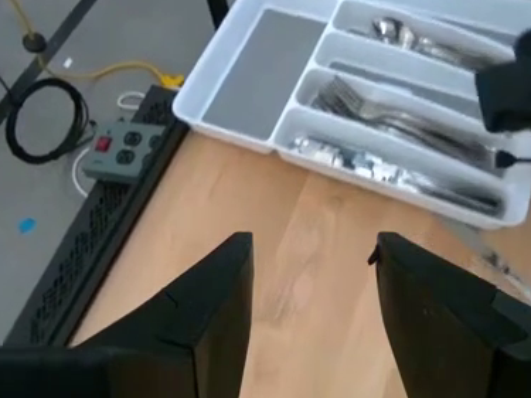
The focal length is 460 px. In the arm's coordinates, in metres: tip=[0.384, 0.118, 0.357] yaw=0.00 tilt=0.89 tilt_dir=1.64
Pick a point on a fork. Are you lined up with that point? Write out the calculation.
Fork: at (339, 99)
Going straight down, the gripper lands at: (322, 395)
Gap right in the picture ≈ 0.033 m
Gap up in the picture ≈ 0.302 m
Picture right, in the arm's axes = (cos(yaw), sin(yaw)) = (cos(0.00), sin(0.00)) = (1.000, 0.000)
Picture up, in the arm's axes = (-sin(yaw), cos(yaw)) = (0.000, 1.000)
Move = gap right × picture right + gap up × picture up = 0.033 × (1.000, 0.000) + 0.302 × (0.000, 1.000) = (0.033, 0.302) m
Goal = tip + move = (0.384, 0.118) + (0.033, 0.302) = (0.417, 0.420) m
Distance to move = √(0.033² + 0.302²) = 0.304 m
Lined up (within 0.02 m)? 0.304 ≥ 0.02, so no
